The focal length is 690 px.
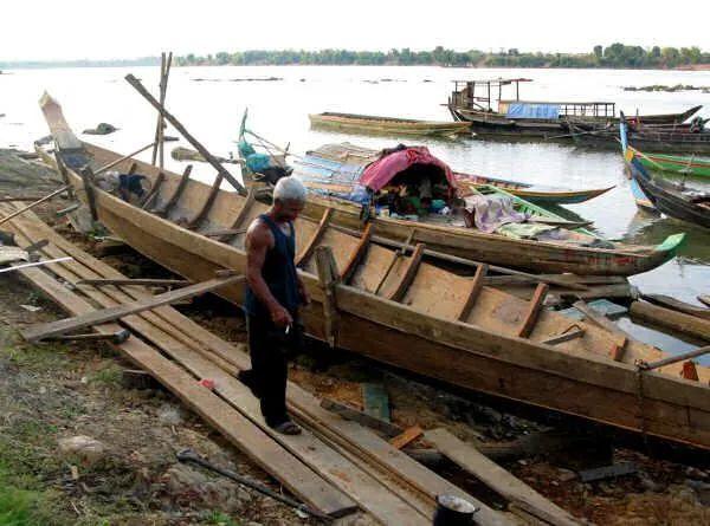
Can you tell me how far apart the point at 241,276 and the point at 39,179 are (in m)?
10.7

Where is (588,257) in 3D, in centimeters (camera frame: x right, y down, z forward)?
(317, -8, 940)

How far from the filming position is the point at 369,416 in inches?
189

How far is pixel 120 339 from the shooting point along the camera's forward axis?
5.39 m

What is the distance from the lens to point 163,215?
31.0 ft

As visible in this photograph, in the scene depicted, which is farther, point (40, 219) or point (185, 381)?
point (40, 219)

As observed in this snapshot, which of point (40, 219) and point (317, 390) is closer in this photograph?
point (317, 390)

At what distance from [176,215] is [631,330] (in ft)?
20.5

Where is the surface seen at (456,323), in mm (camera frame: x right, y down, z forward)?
(745, 444, 5102)

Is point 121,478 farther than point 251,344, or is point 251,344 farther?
point 251,344

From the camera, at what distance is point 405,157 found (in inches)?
426

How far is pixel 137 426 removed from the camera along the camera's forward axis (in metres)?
4.18

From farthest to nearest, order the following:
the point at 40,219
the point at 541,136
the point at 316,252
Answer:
the point at 541,136 → the point at 40,219 → the point at 316,252

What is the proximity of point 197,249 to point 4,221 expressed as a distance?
10.7 feet

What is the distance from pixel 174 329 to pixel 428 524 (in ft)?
10.3

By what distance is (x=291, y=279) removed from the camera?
420 cm

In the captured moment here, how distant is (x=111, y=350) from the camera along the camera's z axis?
5.52m

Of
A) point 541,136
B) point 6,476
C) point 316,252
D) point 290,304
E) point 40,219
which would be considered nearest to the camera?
point 6,476

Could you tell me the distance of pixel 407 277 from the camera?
609 cm

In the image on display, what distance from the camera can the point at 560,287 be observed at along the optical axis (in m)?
9.34

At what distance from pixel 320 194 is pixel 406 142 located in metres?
19.3

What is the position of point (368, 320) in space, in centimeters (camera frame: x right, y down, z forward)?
(11, 47, 566)

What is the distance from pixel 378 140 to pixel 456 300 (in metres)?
25.6
